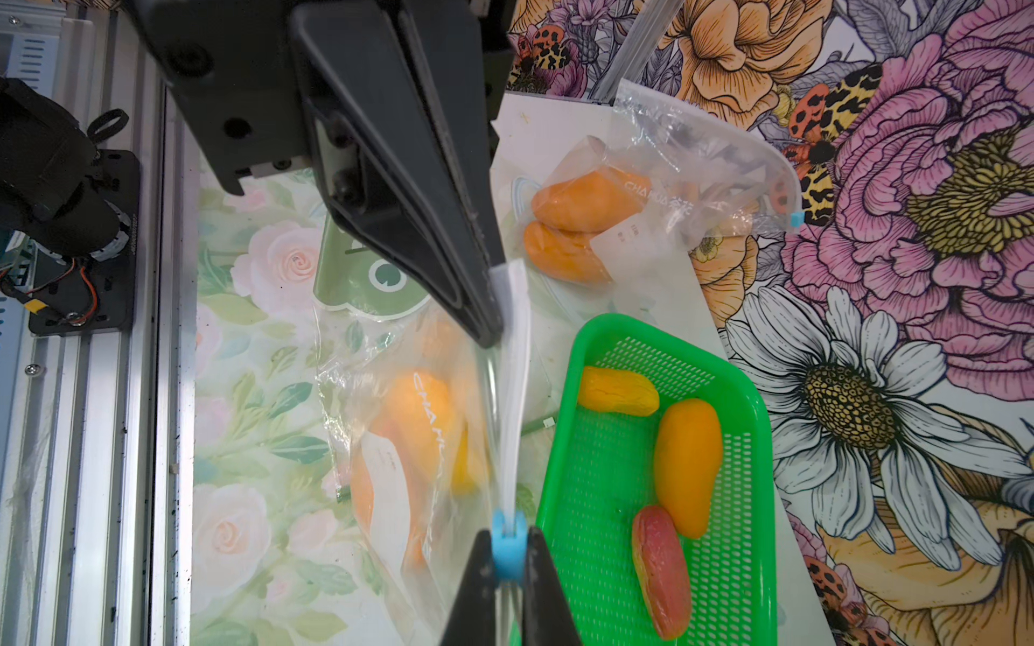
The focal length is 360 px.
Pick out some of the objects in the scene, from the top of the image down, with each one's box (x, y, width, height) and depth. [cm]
yellow mango: [532, 166, 119, 67], 43.3 cm
yellow mango: [523, 221, 88, 64], 47.9 cm
green plastic basket: [537, 314, 240, 332], 44.5 cm
yellow mango: [578, 367, 82, 50], 43.7 cm
yellow mango: [653, 399, 70, 140], 42.2 cm

